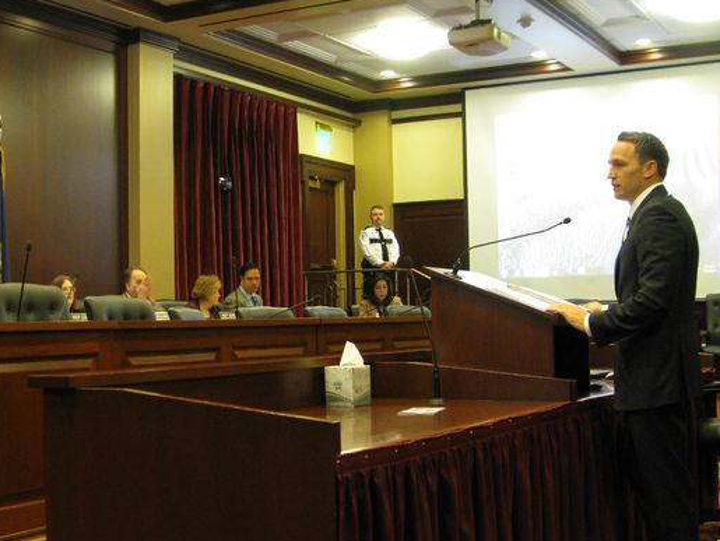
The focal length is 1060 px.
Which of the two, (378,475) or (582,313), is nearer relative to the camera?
(378,475)

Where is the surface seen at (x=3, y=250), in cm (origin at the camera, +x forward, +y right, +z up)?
(780, -265, 15)

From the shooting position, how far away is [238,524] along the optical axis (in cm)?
208

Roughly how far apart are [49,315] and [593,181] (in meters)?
7.90

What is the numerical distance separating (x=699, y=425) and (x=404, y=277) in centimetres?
765

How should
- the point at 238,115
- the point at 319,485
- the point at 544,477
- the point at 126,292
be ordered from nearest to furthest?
1. the point at 319,485
2. the point at 544,477
3. the point at 126,292
4. the point at 238,115

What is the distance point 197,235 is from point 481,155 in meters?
3.69

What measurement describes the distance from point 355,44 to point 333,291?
9.94 ft

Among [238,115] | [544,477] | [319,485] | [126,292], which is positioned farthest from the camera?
[238,115]

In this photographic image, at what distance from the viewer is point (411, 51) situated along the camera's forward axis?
1107 cm

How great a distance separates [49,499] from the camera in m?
2.37

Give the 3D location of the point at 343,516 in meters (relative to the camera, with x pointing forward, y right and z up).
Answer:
(1.98, -0.03, -0.46)

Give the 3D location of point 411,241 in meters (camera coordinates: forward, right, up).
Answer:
(13.00, 0.63, 0.36)

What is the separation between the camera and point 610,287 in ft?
37.7

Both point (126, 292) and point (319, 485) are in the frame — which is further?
point (126, 292)

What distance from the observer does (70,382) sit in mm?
2301

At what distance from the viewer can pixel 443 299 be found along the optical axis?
3578mm

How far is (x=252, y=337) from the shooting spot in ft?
16.9

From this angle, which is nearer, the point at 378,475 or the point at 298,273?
the point at 378,475

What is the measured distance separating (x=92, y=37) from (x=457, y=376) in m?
6.55

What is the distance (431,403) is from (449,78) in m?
9.29

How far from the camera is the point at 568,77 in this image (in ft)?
38.7

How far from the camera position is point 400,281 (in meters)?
11.9
